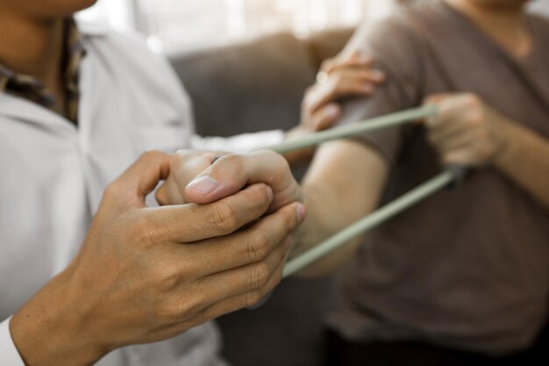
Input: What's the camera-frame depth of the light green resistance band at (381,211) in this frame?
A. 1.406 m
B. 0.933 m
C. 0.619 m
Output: B
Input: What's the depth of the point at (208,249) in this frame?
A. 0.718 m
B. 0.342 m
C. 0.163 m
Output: A
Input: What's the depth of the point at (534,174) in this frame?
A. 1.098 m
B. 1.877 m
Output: A
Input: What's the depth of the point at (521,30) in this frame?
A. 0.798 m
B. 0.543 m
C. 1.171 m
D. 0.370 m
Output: C
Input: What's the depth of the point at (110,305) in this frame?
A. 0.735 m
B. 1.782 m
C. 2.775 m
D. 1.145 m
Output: A
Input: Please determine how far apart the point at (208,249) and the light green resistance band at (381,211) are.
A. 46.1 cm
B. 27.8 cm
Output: B
